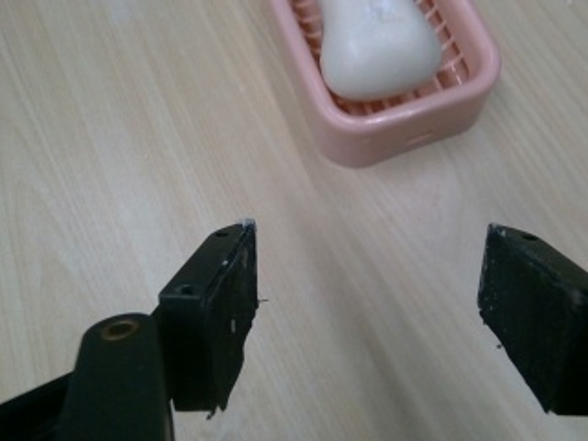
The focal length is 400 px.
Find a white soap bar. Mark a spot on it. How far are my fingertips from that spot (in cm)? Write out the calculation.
Where the fingertips would meet: pixel (361, 243), depth ≈ 11.2 cm
White soap bar: pixel (381, 52), depth ≈ 15.8 cm
Forward = object depth - fingertip depth = 15.8 - 11.2 = 4.6 cm
Right of the fingertips ≈ 1.1 cm
Down from the fingertips ≈ -7.3 cm
Total distance = √(forward² + right² + down²) = √(4.6² + 1.1² + (-7.3)²) = 8.7 cm
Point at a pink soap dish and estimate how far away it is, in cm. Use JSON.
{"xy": [364, 133], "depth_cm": 16.5}
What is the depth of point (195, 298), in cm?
6.6
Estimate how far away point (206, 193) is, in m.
0.192
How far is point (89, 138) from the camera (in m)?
0.200
